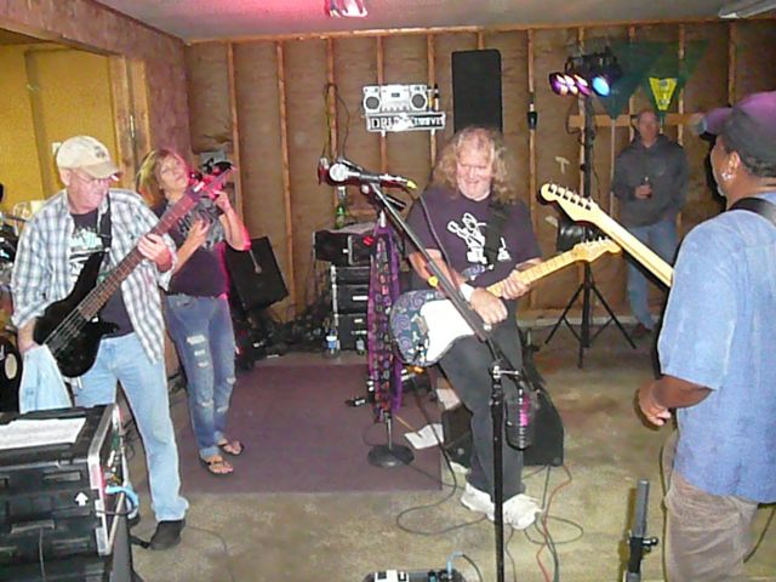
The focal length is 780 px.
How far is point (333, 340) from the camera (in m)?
6.066
